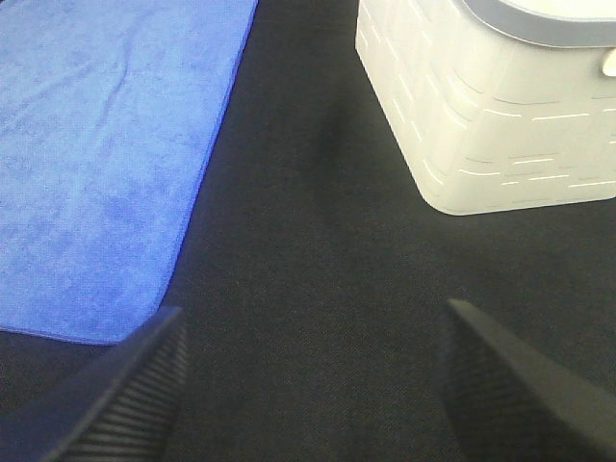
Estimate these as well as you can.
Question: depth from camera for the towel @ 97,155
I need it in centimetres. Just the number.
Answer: 45.8

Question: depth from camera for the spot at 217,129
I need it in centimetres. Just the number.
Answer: 49.2

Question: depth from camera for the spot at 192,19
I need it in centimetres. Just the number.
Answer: 61.4

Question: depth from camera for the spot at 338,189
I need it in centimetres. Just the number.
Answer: 45.4

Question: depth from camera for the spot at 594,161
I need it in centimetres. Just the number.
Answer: 39.3

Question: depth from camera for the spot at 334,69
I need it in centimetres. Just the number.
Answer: 57.4

